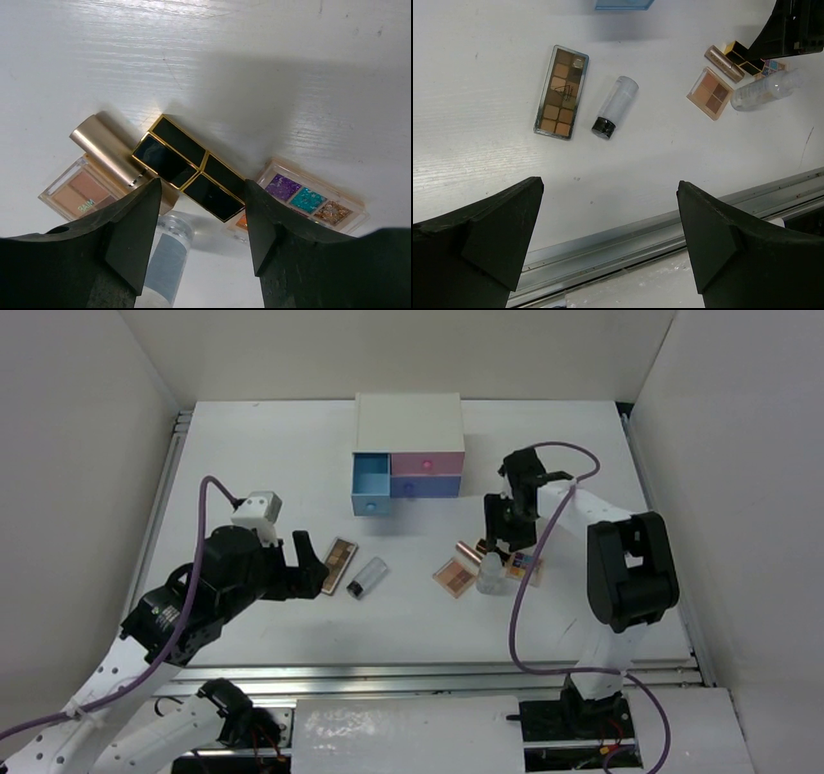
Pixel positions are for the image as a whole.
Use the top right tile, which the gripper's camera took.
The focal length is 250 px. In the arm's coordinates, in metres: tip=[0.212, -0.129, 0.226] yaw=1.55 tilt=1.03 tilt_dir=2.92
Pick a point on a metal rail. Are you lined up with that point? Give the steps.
Metal rail: pixel (625, 241)
Spot straight below the gripper: (565, 183)
Gap right in the image ≈ 0.093 m
Gap up in the image ≈ -0.084 m
Image right, in the arm's axes = (cos(yaw), sin(yaw)) = (cos(1.55), sin(1.55)) = (0.021, 1.000)
Image up, in the arm's axes = (-sin(yaw), cos(yaw)) = (-1.000, 0.021)
Move = gap right × image right + gap up × image up = 0.093 × (0.021, 1.000) + (-0.084) × (-1.000, 0.021) = (0.086, 0.091) m
New position = tip + move = (0.212, -0.129) + (0.086, 0.091) = (0.298, -0.038) m
Length of the move = √(0.086² + 0.091²) = 0.125 m
Lined up (within 0.02 m)? 0.125 ≥ 0.02, so no
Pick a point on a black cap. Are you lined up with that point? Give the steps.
Black cap: pixel (604, 127)
Spot straight below the gripper: (565, 183)
Gap right in the image ≈ 0.045 m
Gap up in the image ≈ 0.077 m
Image right, in the arm's axes = (cos(yaw), sin(yaw)) = (cos(1.55), sin(1.55)) = (0.021, 1.000)
Image up, in the arm's axes = (-sin(yaw), cos(yaw)) = (-1.000, 0.021)
Move = gap right × image right + gap up × image up = 0.045 × (0.021, 1.000) + 0.077 × (-1.000, 0.021) = (-0.076, 0.047) m
New position = tip + move = (0.212, -0.129) + (-0.076, 0.047) = (0.136, -0.082) m
Length of the move = √((-0.076)² + 0.047²) = 0.089 m
Lined up (within 0.02 m)? 0.089 ≥ 0.02, so no
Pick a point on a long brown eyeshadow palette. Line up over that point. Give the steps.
Long brown eyeshadow palette: pixel (562, 92)
Spot straight below the gripper: (565, 183)
Gap right in the image ≈ -0.011 m
Gap up in the image ≈ 0.130 m
Image right, in the arm's axes = (cos(yaw), sin(yaw)) = (cos(1.55), sin(1.55)) = (0.021, 1.000)
Image up, in the arm's axes = (-sin(yaw), cos(yaw)) = (-1.000, 0.021)
Move = gap right × image right + gap up × image up = -0.011 × (0.021, 1.000) + 0.130 × (-1.000, 0.021) = (-0.130, -0.008) m
New position = tip + move = (0.212, -0.129) + (-0.130, -0.008) = (0.082, -0.137) m
Length of the move = √((-0.130)² + (-0.008)²) = 0.130 m
Already lined up (within 0.02 m)? 0.130 ≥ 0.02, so no
